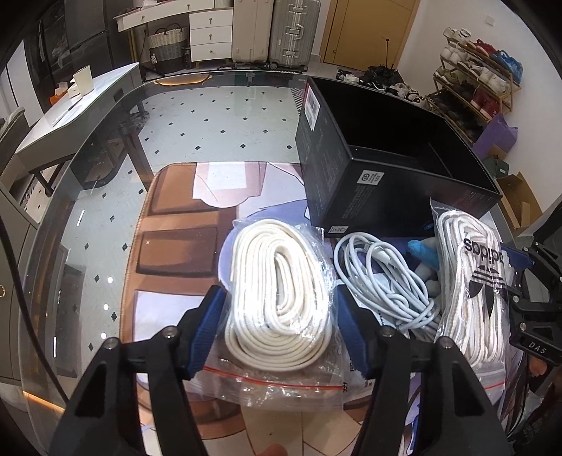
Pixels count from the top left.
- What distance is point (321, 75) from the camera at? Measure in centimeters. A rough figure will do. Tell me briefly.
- The estimated depth of point (321, 75) from the camera is 145 centimeters.
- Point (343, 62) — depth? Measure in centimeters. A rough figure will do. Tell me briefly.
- In this image, the depth of point (343, 62) is roughly 170 centimeters.
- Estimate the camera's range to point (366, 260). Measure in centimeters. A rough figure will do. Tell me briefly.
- Point (366, 260) sits 12 centimeters from the camera.
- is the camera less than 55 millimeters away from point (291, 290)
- No.
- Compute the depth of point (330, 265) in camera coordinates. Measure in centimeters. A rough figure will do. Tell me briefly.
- Point (330, 265) appears at a camera distance of 13 centimeters.
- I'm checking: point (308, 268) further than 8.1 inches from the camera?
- No.
